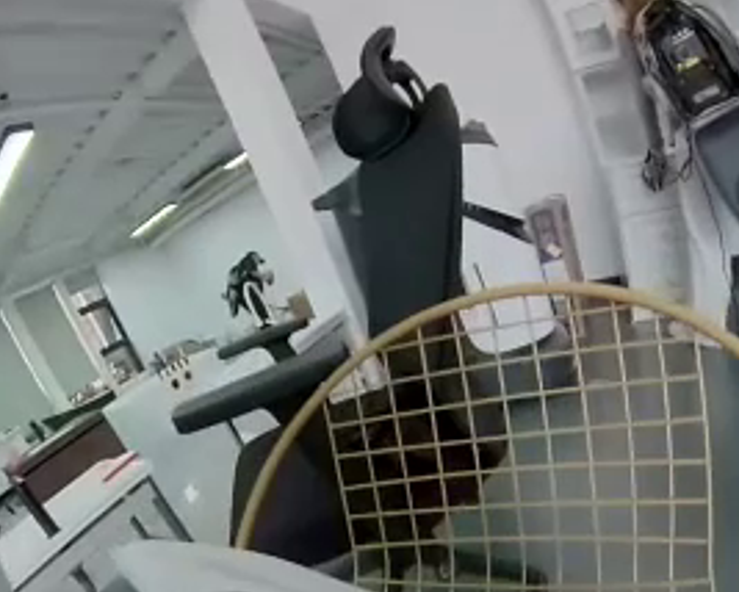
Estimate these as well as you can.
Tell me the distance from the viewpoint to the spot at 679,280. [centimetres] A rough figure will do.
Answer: It's roughly 176 centimetres from the lens.
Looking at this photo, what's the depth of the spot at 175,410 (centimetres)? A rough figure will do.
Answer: It's roughly 46 centimetres from the lens.
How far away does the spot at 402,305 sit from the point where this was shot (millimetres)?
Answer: The camera is 792 millimetres from the spot at 402,305.
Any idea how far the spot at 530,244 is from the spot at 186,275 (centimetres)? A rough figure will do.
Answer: Roughly 510 centimetres.
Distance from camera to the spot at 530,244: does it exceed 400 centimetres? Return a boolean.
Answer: false
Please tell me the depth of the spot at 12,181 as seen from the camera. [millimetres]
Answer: Close to 2967 millimetres.
